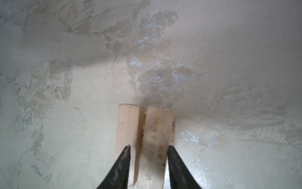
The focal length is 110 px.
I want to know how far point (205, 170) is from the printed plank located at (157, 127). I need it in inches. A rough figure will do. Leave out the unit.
4
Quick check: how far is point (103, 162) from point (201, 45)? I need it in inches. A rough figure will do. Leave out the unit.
9
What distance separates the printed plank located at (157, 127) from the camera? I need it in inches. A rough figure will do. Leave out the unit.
4
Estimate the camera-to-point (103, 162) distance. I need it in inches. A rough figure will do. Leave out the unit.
7
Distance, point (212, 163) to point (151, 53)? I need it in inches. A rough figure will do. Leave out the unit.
6
